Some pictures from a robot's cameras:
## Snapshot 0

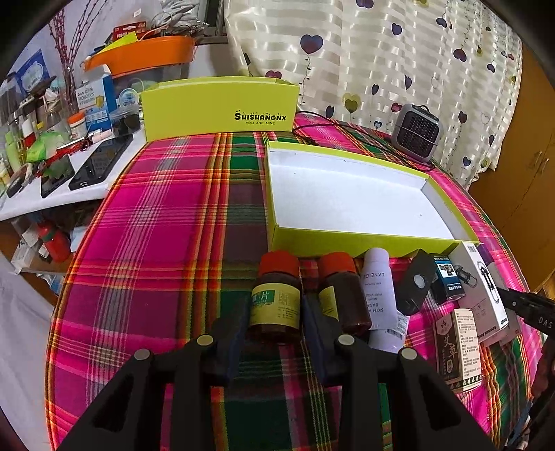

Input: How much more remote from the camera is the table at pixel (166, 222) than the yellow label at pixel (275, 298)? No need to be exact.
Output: 69 mm
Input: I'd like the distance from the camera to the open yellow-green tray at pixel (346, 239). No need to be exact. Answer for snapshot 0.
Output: 160 mm
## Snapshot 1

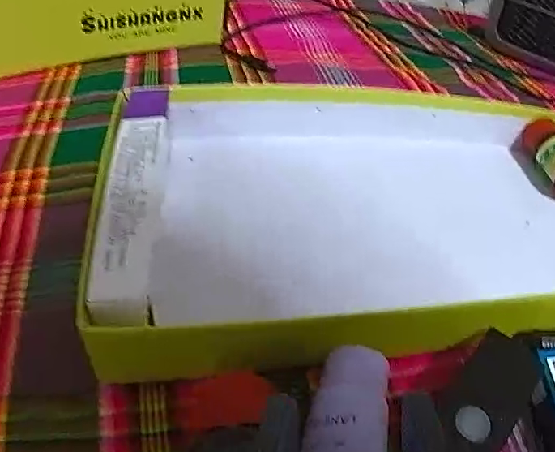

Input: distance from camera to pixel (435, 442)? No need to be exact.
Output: 90 mm
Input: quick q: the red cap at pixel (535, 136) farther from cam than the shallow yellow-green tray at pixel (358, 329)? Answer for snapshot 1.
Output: Yep
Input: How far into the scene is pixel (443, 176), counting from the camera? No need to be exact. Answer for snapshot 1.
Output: 272 mm
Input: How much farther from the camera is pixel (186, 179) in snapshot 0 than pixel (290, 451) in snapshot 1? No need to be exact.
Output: 131 mm
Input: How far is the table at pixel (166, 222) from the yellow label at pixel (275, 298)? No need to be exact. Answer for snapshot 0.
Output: 134 mm
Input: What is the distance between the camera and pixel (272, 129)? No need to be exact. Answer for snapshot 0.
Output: 358 mm
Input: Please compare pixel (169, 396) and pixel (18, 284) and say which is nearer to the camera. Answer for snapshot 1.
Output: Pixel (169, 396)
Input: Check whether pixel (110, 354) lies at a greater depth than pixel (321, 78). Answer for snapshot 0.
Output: Nope
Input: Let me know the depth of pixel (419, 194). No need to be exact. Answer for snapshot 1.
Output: 258 mm
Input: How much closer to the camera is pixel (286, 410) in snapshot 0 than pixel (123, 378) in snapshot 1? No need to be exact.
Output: 63 mm
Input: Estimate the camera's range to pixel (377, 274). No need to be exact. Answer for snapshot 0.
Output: 148 mm
